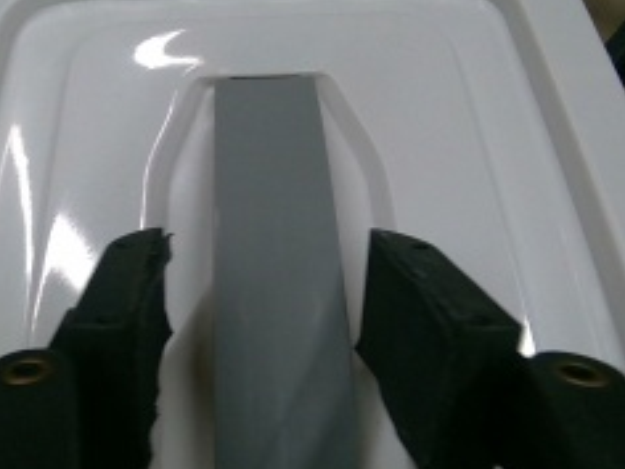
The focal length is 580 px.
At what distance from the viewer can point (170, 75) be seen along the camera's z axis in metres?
0.187

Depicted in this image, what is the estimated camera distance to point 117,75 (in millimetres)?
186

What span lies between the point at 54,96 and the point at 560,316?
164 millimetres

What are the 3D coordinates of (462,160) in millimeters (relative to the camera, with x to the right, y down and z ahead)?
(44, -22, 184)

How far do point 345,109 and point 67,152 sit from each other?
3.51 inches

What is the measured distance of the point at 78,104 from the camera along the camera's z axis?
18.0 centimetres

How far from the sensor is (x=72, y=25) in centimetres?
19.2

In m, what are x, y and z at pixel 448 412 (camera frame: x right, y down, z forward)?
(0.017, 0.023, 0.078)

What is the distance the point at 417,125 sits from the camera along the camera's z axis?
0.616ft

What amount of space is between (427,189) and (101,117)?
10.4cm

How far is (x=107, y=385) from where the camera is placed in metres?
0.073

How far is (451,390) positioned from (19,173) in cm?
14.5

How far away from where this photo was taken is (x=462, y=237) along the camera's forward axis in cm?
17.2

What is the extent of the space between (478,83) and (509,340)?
0.456 feet

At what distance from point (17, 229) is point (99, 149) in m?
0.035

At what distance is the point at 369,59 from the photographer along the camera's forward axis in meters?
0.197

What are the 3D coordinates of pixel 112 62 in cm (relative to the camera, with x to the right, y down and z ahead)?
(-6.8, -5.8, 18.8)

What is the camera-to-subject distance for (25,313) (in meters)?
0.150
